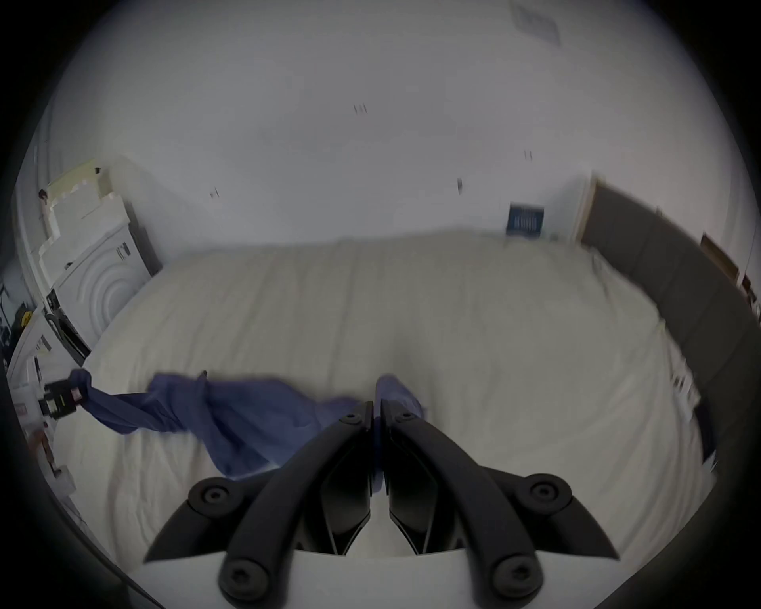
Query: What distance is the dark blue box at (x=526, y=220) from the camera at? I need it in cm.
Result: I'd estimate 76.9cm.
